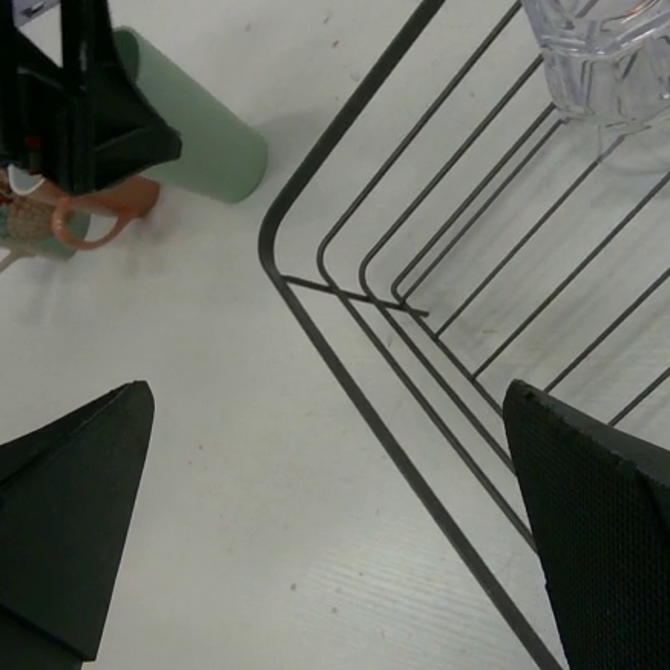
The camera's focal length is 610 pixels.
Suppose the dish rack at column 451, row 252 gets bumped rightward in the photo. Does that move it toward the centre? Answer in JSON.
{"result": "no"}
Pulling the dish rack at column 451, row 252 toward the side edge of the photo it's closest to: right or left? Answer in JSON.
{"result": "right"}
